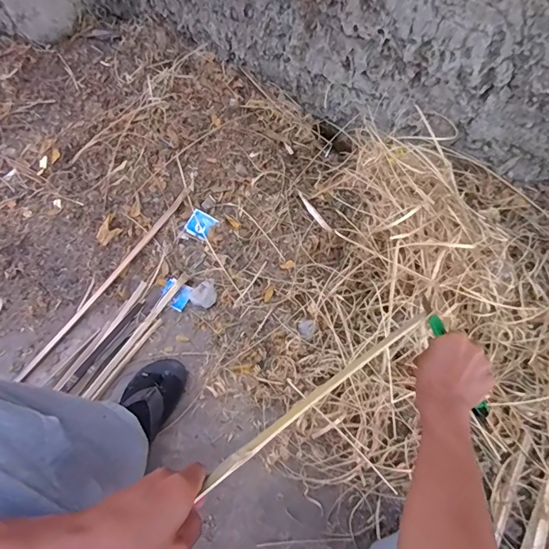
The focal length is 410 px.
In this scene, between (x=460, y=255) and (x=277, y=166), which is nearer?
(x=460, y=255)

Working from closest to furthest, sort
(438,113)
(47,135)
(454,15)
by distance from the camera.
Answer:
(454,15) < (438,113) < (47,135)

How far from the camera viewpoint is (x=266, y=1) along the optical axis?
34.61 inches

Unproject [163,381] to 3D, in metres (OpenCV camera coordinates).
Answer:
(-0.219, 0.210, 0.806)

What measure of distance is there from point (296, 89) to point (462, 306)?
663 mm

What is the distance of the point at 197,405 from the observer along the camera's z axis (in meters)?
0.809

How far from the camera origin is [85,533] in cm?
29.5

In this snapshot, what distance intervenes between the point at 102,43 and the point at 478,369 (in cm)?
112.7

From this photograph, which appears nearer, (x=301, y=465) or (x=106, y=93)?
(x=301, y=465)

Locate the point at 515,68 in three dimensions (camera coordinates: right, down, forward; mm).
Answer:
(443, -379, 754)

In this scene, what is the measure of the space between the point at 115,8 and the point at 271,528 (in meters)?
1.296

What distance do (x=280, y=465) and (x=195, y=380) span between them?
0.768 feet

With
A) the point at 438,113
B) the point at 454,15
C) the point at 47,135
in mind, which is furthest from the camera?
the point at 47,135

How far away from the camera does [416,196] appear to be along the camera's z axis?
824 millimetres

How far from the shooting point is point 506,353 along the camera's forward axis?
786mm

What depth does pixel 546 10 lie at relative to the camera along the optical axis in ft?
2.189

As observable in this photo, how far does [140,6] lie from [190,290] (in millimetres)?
750

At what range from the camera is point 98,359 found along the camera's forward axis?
33.07 inches

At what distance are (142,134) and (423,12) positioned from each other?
66.1 cm

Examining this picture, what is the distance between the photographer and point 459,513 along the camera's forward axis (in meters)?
0.361

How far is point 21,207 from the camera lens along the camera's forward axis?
973mm

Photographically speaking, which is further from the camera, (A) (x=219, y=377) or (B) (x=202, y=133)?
(B) (x=202, y=133)

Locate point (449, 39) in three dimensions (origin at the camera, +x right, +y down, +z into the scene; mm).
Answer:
(325, -439, 763)
